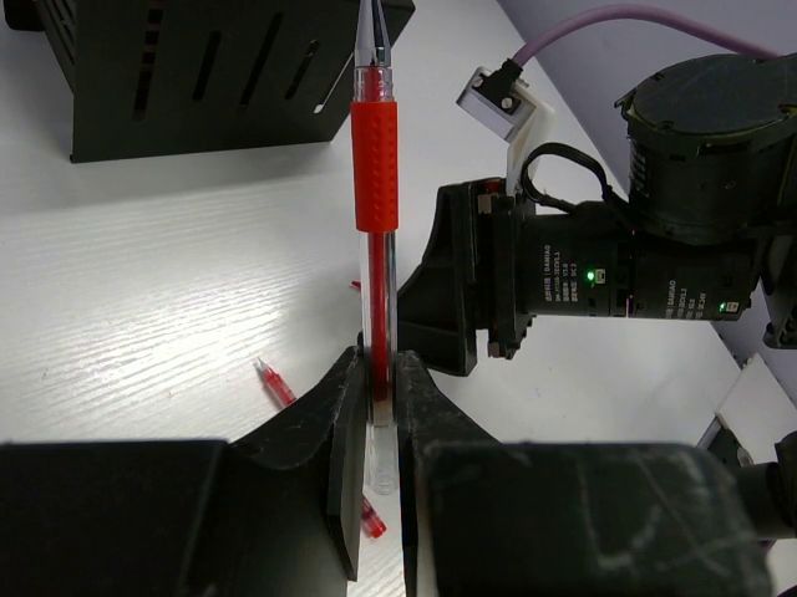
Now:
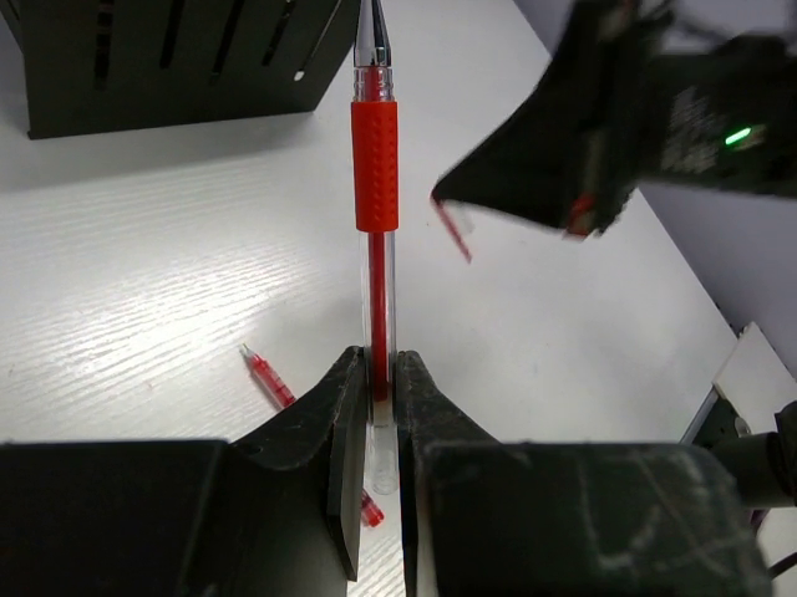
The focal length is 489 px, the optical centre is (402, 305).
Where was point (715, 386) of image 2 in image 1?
[717, 416]
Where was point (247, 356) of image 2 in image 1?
[260, 369]
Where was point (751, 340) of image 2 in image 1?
[755, 371]
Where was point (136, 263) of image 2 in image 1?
[161, 278]
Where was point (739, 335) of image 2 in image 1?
[742, 366]
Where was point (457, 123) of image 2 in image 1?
[466, 155]
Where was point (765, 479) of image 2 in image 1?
[766, 509]
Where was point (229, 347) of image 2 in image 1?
[244, 360]
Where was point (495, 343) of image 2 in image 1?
[498, 366]
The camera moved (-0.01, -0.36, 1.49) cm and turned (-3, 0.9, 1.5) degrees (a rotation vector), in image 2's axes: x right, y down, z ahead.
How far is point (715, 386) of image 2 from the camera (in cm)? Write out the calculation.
Match in image 1: (717, 416)
Lens distortion: small
With the camera's turn undone = (717, 416) rotated by (3, -0.9, -1.5) degrees = (706, 380)
Shift in x = 706 - 715 = -9 px, too small to triangulate
Depth ≈ 53.6 cm
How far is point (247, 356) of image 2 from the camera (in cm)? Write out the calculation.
Match in image 1: (260, 369)
Lens distortion: small
With the camera's turn undone = (260, 369) rotated by (3, -0.9, -1.5) degrees = (254, 347)
Shift in y = 347 - 356 = -9 px, too small to triangulate
Depth ≈ 27.0 cm
